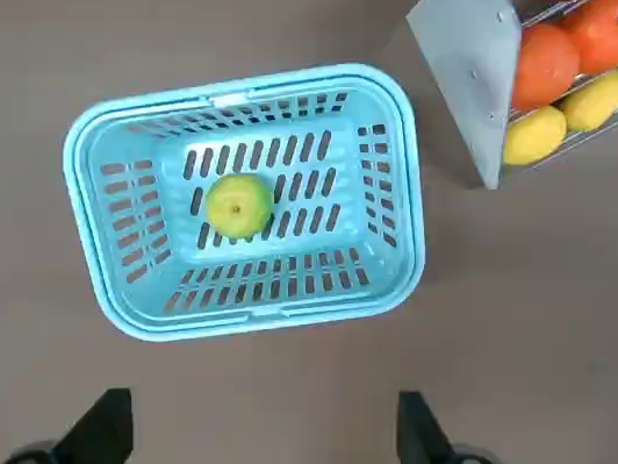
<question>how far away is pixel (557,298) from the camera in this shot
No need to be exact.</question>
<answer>63 cm</answer>
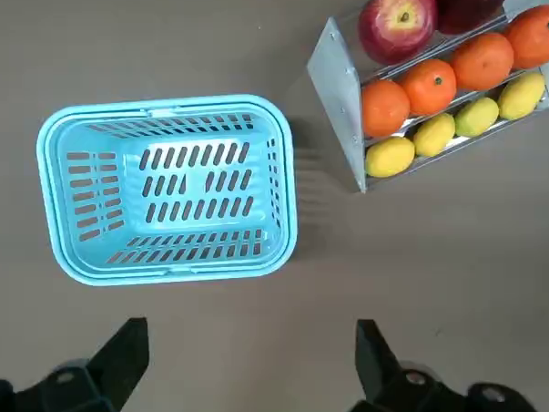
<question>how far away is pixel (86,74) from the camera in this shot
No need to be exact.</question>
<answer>60 cm</answer>
